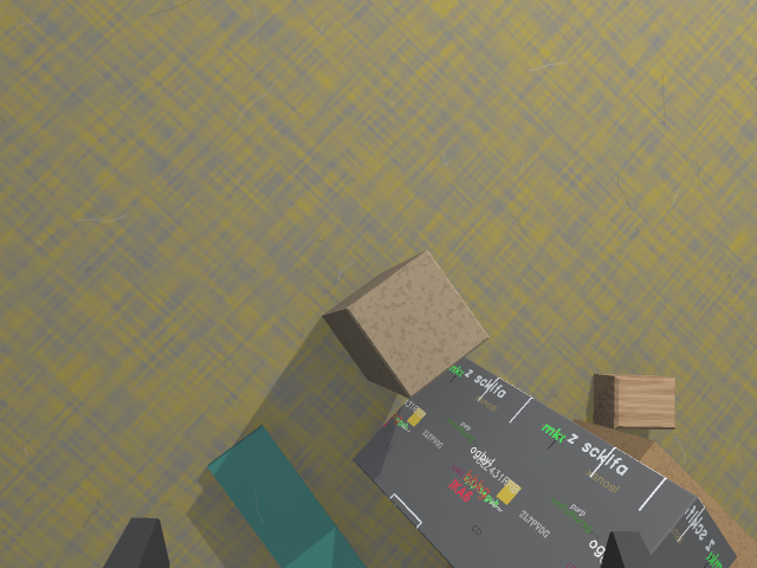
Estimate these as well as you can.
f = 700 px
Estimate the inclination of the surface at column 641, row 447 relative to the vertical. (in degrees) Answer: 1°
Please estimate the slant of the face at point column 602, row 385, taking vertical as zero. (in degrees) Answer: 0°
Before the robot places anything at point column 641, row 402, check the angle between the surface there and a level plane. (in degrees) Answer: 0°
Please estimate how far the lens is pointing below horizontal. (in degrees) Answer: 80°
